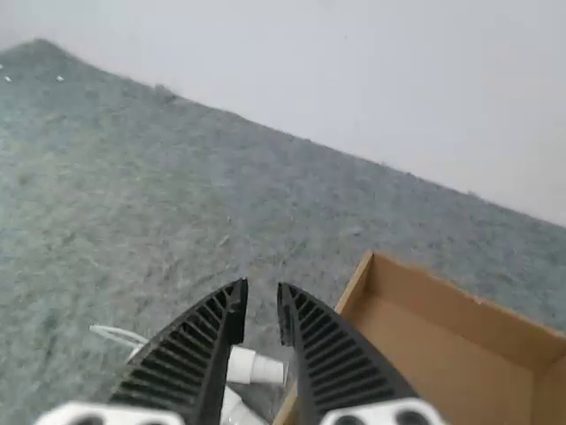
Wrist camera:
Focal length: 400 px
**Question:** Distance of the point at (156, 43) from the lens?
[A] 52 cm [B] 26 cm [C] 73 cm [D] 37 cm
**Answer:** A

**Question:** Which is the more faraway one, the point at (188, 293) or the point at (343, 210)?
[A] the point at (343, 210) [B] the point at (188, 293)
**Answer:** A

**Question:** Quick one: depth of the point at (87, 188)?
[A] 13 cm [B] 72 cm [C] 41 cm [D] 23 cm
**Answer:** C

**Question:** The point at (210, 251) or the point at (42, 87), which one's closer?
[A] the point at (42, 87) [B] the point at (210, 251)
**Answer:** B

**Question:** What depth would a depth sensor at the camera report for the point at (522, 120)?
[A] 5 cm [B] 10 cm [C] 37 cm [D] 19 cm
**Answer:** C

